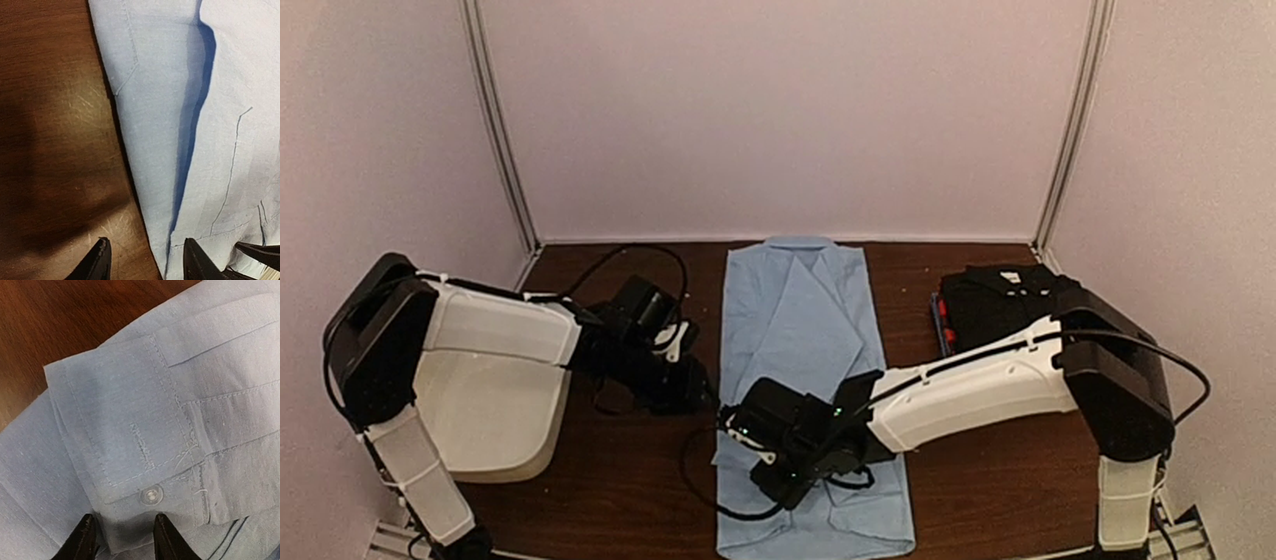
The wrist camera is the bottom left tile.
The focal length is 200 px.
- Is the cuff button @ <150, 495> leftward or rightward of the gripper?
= right
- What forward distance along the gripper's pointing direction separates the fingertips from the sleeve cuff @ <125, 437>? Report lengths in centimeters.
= 2
